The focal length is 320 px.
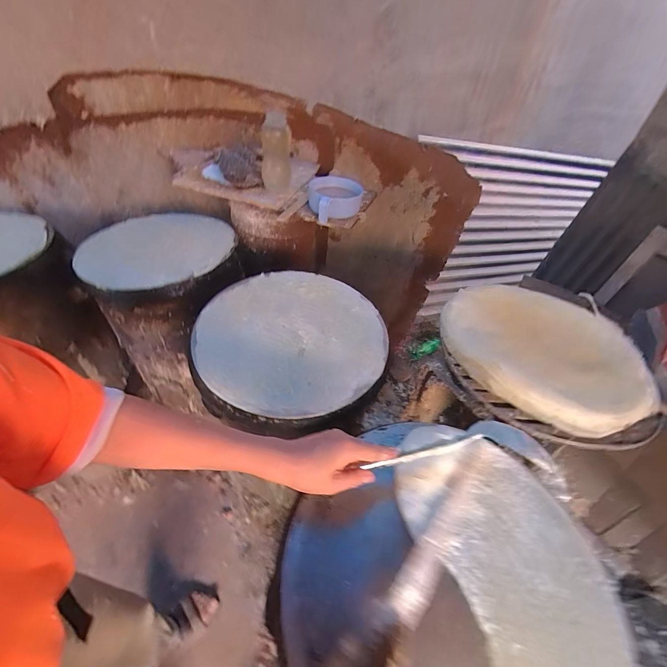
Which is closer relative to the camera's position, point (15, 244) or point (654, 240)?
point (15, 244)

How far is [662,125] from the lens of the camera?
1.057 meters

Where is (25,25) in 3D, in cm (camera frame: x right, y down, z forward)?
(-96.2, -96.0, 100.2)

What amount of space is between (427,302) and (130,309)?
4.480 ft

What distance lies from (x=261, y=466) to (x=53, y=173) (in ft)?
4.072

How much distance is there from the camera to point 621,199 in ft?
3.869

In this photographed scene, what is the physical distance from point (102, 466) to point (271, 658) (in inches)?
34.12

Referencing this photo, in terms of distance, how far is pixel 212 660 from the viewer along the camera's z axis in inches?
35.51

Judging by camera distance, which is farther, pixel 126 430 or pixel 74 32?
pixel 74 32

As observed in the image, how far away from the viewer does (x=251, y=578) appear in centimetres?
103.1

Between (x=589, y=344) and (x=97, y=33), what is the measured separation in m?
1.611

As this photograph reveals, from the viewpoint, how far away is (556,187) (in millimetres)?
1776

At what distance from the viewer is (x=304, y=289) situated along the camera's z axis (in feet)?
2.372

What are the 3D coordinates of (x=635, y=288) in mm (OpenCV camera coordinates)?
(1043, -157, 1108)

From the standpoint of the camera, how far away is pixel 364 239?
1.297 m

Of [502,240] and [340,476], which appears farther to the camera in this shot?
[502,240]

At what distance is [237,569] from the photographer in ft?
3.436

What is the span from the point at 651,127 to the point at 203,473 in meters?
1.979

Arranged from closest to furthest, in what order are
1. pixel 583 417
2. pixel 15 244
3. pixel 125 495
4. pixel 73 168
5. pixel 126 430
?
1. pixel 126 430
2. pixel 583 417
3. pixel 15 244
4. pixel 73 168
5. pixel 125 495

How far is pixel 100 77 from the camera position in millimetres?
963

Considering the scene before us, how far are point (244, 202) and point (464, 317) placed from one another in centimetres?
68.8

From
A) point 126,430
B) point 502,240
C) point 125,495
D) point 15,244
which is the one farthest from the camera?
point 502,240

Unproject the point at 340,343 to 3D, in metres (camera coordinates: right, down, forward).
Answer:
(0.013, 0.019, 0.620)
